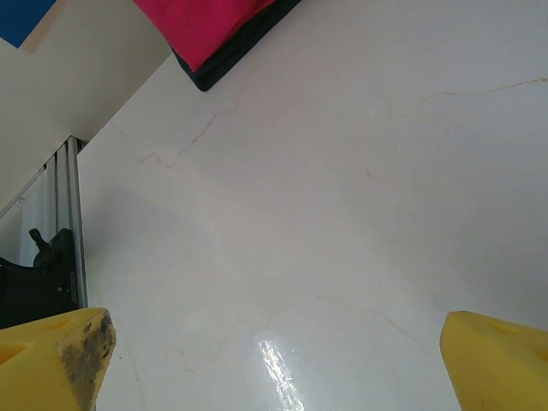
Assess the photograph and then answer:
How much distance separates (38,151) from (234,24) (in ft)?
1.42

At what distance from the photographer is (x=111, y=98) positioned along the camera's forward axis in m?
0.55

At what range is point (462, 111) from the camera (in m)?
0.21

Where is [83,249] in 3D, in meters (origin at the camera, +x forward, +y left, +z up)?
(0.406, 0.230, -0.053)

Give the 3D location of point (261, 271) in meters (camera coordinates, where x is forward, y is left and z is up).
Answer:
(0.250, 0.008, -0.049)

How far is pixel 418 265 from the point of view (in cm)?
19.3

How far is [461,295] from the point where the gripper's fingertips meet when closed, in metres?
0.13

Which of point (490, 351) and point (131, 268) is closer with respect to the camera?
point (490, 351)

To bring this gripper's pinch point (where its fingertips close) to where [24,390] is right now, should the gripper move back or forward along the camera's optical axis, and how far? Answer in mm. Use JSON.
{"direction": "back", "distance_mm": 30}

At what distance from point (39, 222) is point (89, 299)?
221 mm

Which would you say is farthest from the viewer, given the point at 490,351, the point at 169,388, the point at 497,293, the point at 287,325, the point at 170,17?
the point at 170,17

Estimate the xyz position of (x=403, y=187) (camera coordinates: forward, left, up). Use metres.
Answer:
(0.216, -0.084, 0.012)

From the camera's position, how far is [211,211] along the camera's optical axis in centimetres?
30.5

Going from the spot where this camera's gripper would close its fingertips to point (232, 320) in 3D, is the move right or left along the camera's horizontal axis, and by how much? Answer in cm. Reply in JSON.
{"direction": "left", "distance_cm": 3.1}

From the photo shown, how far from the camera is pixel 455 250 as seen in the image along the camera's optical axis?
7.29 inches

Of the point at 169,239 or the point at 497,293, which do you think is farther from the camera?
the point at 169,239

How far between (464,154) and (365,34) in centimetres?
14.8

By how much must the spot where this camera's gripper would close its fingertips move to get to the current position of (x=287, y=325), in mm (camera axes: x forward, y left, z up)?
(128, -8, -46)

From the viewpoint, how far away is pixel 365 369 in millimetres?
186

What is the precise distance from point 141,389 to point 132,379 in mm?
15

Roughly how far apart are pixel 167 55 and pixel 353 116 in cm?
39.6

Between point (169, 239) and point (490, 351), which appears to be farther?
point (169, 239)

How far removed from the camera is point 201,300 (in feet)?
0.89

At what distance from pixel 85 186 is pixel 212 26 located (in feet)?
0.94

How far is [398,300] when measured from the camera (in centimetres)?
19.1

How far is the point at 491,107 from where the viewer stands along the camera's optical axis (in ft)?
0.67

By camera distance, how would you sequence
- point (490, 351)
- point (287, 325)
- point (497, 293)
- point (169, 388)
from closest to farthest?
1. point (490, 351)
2. point (497, 293)
3. point (287, 325)
4. point (169, 388)
